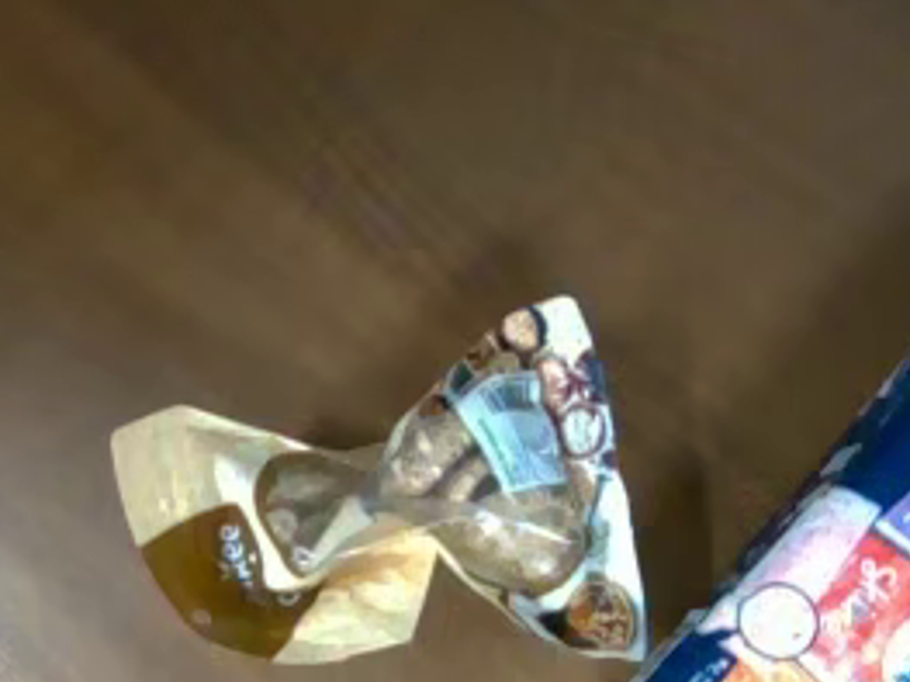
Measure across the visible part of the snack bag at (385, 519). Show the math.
Physical span ≈ 18.7 cm
Edges: (149, 567), (617, 473)
Span in the image = √((617 - 149)² + (567 - 473)²) = 477 px
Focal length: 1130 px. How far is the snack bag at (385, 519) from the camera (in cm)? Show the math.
Distance from the camera = focal length · physical span / span in the image = 1130 · 18.7 / 477 = 44.3 cm
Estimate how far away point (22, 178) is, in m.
0.54
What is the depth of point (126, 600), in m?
0.49
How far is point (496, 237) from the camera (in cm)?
50.7
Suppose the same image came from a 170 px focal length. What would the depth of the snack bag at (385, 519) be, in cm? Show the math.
Distance from the camera = focal length · physical span / span in the image = 170 · 18.7 / 477 = 6.7 cm
